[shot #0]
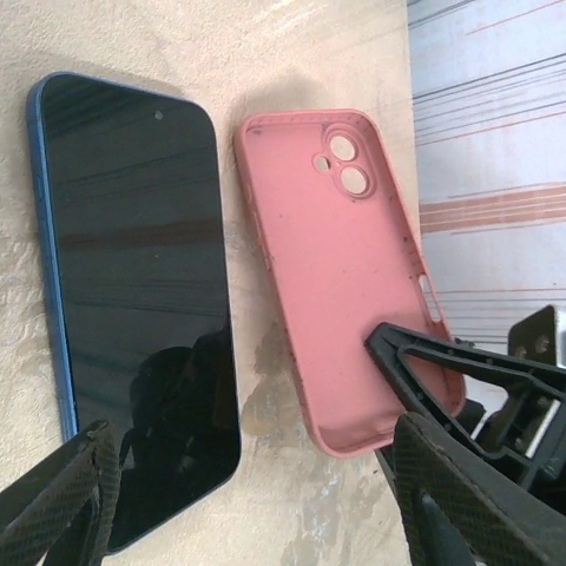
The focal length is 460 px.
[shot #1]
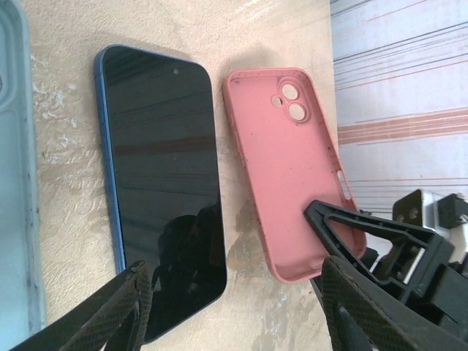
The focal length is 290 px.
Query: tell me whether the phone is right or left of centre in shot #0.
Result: left
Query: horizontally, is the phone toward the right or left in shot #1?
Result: left
